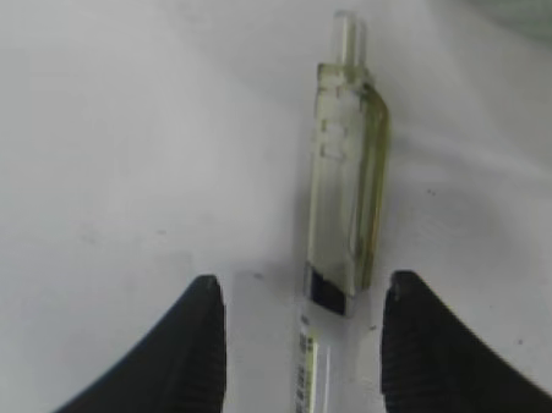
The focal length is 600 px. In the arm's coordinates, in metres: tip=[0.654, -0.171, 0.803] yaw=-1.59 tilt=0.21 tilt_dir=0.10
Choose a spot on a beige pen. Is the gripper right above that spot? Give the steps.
Beige pen: pixel (340, 262)
Spot straight below the gripper: (300, 277)
Offset right in the image ≈ 0.008 m
Offset up in the image ≈ 0.003 m
Image right, in the arm's axes = (cos(yaw), sin(yaw)) = (cos(-1.59), sin(-1.59)) = (-0.019, -1.000)
Image up, in the arm's axes = (-sin(yaw), cos(yaw)) = (1.000, -0.019)
Move = offset right × image right + offset up × image up = 0.008 × (-0.019, -1.000) + 0.003 × (1.000, -0.019) = (0.003, -0.008) m
Target = tip + move = (0.654, -0.171) + (0.003, -0.008) = (0.657, -0.179) m
Length of the move = √(0.003² + (-0.008)²) = 0.009 m
Lined up (within 0.02 m)? 0.009 < 0.02, so yes
